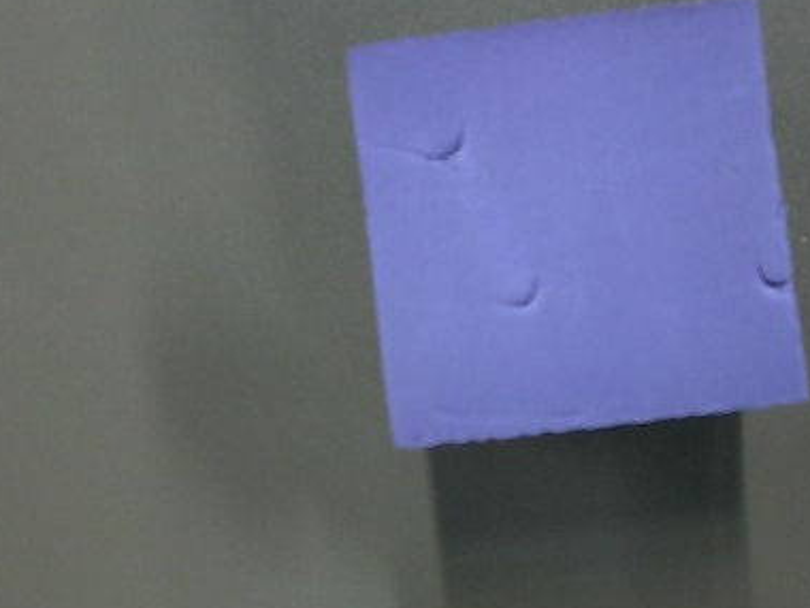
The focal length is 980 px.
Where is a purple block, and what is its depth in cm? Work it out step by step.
Location: (580, 254)
Opposite edges: (371, 248), (782, 198)
Apparent size = √((782 - 371)² + (248 - 198)²) = 414 px
Physical size ≈ 6.0 cm
Depth = focal length × physical size / apparent size = 980 × 6.0 / 414 = 14.2 cm
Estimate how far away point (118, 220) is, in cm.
20.8
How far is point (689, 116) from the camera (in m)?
0.14
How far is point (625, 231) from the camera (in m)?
0.14
